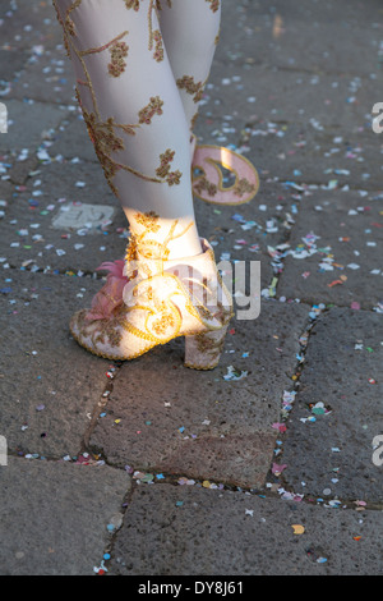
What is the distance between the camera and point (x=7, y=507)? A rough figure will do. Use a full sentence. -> The image puts point (x=7, y=507) at a depth of 4 ft.
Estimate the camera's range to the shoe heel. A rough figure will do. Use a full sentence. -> The camera's distance to the shoe heel comes out to 5 ft.
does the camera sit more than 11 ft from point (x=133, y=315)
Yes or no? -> No
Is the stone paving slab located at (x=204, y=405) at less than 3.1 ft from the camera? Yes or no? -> No
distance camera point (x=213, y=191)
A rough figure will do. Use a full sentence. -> From where the picture was taken, point (x=213, y=191) is about 5 ft away.
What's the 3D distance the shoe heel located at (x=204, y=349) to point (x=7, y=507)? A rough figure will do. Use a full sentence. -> The segment joining the shoe heel located at (x=204, y=349) and point (x=7, y=507) has a length of 1 ft.
